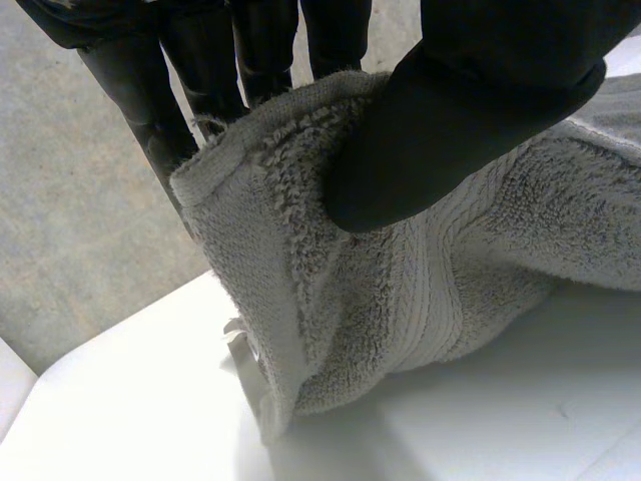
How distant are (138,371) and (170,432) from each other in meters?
0.14

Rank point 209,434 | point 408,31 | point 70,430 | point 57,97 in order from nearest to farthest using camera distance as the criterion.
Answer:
point 209,434 → point 70,430 → point 57,97 → point 408,31

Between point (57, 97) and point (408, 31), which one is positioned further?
point (408, 31)

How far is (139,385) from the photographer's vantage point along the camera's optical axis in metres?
0.41

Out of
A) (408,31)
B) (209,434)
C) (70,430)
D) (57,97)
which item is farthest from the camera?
(408,31)

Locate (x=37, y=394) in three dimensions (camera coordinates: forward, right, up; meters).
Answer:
(0.503, -0.367, -0.194)

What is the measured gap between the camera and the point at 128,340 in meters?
0.53

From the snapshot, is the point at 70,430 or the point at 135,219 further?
the point at 135,219

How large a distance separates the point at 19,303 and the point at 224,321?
0.33 metres

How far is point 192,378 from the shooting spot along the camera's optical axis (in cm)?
38.1

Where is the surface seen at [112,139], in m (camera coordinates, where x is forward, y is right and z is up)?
(0.548, -0.293, 0.146)

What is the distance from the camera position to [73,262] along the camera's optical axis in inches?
22.22

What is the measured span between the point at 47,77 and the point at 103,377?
1.277ft

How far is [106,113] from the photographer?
1.766ft

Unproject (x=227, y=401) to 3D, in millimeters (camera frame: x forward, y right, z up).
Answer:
(328, -78, -132)

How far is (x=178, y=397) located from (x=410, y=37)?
2.151 feet

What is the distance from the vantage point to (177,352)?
17.31 inches

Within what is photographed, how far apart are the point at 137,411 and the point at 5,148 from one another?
0.39 m

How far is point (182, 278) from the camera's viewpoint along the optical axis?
625 mm

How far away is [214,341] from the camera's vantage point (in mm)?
426

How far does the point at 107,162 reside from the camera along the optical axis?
1.812ft

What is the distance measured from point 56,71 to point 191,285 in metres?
0.34

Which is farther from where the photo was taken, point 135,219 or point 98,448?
point 135,219
